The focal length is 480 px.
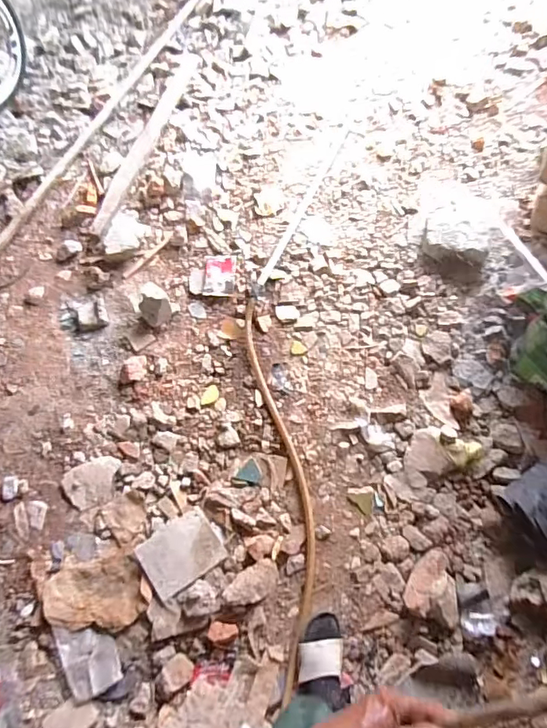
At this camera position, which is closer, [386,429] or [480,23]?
[386,429]

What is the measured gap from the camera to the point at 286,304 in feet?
5.041

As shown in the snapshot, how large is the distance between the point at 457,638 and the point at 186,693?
2.131 feet

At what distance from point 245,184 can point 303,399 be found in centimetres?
86.6

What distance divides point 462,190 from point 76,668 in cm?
182.6

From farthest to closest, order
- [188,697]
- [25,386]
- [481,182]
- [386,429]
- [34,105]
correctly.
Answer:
[34,105] → [481,182] → [25,386] → [386,429] → [188,697]

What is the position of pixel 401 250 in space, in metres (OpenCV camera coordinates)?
(0.426, -0.378, 1.570)

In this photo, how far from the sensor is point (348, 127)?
188.6cm

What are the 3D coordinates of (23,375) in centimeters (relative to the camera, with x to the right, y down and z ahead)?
(-76.0, 3.4, 150.3)

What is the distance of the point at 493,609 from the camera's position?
114.7 cm

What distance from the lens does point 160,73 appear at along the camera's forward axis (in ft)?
6.611

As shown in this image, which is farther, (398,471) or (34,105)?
(34,105)

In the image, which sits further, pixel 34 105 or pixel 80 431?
pixel 34 105

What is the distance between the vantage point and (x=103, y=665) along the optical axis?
1186 mm

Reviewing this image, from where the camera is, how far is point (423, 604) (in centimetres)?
113.4

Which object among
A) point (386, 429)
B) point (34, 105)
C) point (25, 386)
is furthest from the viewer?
point (34, 105)

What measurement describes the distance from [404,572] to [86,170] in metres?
1.736

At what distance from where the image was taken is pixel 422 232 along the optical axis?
5.062ft

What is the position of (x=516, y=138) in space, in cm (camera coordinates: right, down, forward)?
(91.3, -84.5, 174.2)

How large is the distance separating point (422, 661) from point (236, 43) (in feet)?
7.823

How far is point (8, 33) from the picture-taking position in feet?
6.479

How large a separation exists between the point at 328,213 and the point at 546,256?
71.9 centimetres

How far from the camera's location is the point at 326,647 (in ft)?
3.666
